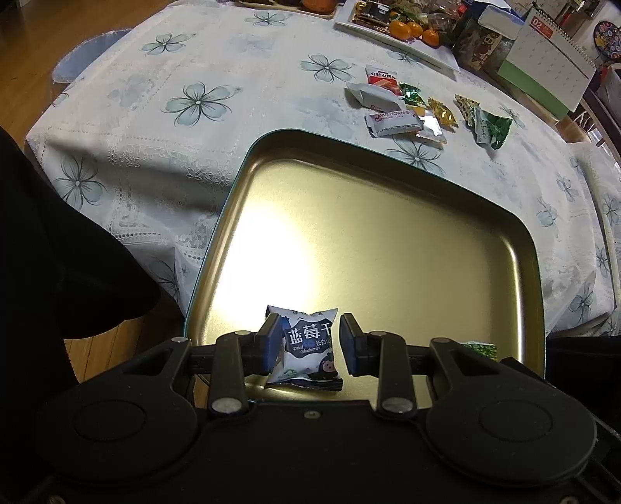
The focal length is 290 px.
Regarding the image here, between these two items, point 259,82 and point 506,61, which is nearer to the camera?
point 259,82

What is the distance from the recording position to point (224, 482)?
0.123 feet

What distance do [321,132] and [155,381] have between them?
28.0cm

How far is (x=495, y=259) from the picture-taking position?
270mm

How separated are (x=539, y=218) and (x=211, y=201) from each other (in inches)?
16.75

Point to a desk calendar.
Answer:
(550, 58)

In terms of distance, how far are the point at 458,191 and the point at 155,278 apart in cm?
31.7

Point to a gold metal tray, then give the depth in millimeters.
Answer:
(388, 240), 246 millimeters

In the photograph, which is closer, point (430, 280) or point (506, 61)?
point (430, 280)

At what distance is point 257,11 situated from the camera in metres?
0.386

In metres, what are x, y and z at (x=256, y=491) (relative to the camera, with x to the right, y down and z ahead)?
(-0.010, 0.041, 0.036)

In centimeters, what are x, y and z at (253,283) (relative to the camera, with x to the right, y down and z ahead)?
(-4.4, 2.2, 20.7)

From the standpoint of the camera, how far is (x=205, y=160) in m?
0.241

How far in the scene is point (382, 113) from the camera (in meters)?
0.321

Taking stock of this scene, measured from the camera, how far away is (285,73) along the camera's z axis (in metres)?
0.316

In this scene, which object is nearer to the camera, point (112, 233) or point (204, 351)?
point (204, 351)

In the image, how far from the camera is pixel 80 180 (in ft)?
0.804

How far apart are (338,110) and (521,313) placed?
30.5cm

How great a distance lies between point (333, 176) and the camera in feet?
0.842
